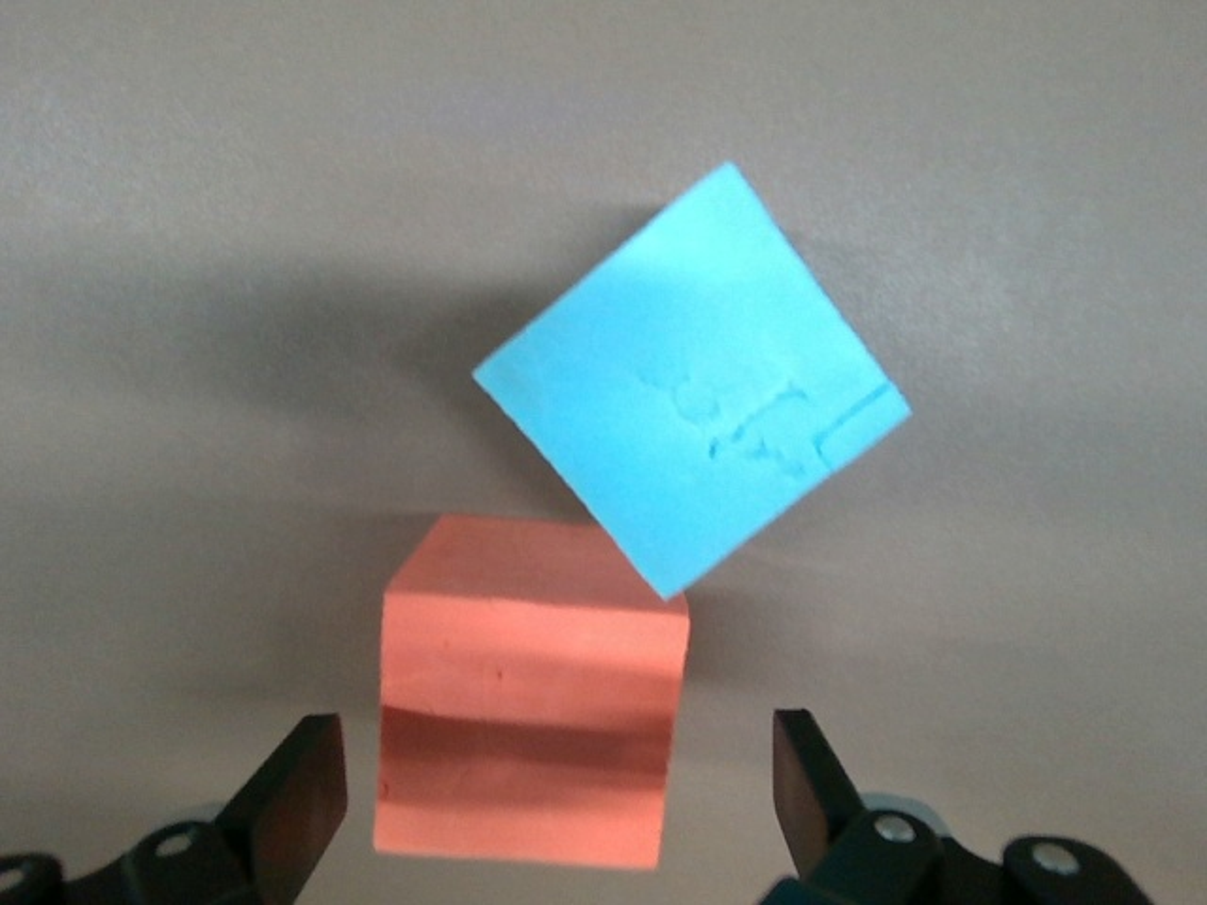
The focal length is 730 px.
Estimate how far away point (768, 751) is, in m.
0.214
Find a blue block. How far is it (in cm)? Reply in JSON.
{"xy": [693, 387], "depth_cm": 13.7}
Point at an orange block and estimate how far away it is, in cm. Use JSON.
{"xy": [534, 655], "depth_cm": 14.6}
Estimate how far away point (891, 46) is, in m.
0.179
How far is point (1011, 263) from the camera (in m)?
0.189
